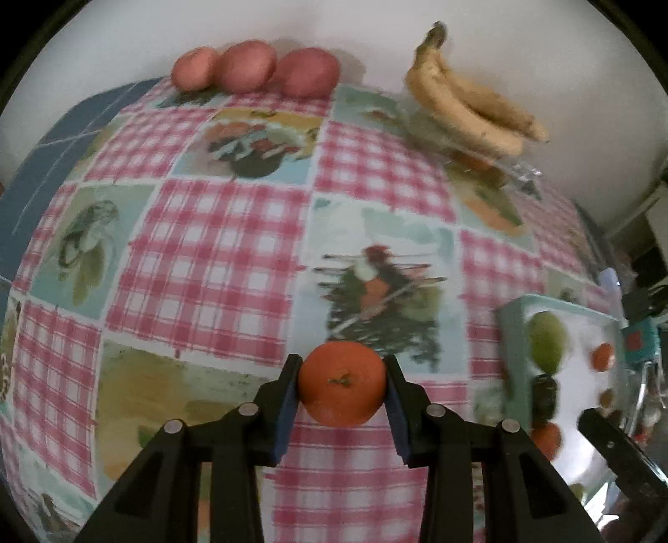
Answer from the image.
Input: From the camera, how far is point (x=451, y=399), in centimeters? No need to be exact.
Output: The z-distance from the camera to point (x=451, y=399) is 15 cm.
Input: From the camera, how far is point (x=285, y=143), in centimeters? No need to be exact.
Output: The z-distance from the camera to point (x=285, y=143) is 20 cm.
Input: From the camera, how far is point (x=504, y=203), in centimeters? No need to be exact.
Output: The z-distance from the camera to point (x=504, y=203) is 24 cm.
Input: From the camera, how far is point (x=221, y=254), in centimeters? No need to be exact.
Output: The z-distance from the camera to point (x=221, y=254) is 15 cm.
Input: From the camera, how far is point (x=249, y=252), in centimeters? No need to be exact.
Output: The z-distance from the camera to point (x=249, y=252) is 16 cm.
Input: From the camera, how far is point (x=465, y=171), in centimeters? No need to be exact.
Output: The z-distance from the camera to point (x=465, y=171) is 25 cm.
